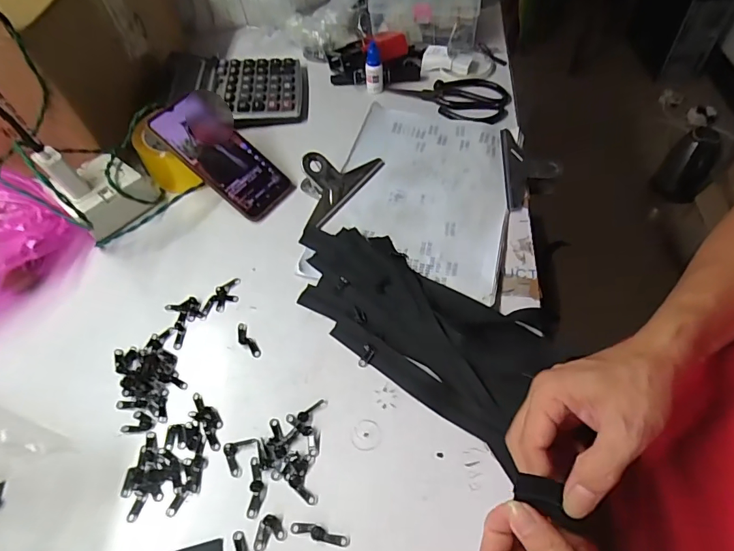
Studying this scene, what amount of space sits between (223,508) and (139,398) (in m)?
0.14

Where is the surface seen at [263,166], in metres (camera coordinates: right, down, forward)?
(-0.126, -0.135, 0.556)

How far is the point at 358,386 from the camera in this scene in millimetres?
408

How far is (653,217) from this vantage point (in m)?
1.51

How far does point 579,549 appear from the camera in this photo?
267mm

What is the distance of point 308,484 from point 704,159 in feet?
5.28

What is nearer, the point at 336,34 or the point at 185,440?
the point at 185,440

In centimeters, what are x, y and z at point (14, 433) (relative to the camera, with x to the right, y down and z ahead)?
(-25.7, 11.6, 34.0)

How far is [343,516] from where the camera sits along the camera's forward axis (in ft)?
1.14

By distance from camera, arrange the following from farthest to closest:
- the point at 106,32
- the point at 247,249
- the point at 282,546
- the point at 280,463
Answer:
the point at 106,32 → the point at 247,249 → the point at 280,463 → the point at 282,546

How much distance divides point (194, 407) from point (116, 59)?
49.1 cm

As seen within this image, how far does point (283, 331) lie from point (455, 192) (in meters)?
0.26

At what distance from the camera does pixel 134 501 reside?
0.37m

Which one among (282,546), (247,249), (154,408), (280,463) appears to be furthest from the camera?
(247,249)

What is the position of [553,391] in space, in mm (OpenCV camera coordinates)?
(127, 78, 292)

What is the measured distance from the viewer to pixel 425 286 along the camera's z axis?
44.5 centimetres

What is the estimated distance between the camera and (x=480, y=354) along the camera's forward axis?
1.307 feet

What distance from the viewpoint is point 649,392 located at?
270 mm

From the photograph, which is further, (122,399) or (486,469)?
(122,399)

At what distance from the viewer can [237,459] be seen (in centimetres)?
38.1

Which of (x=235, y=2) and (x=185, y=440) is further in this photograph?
(x=235, y=2)

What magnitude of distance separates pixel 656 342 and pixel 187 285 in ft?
1.45

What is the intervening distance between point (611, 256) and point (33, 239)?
154.2cm
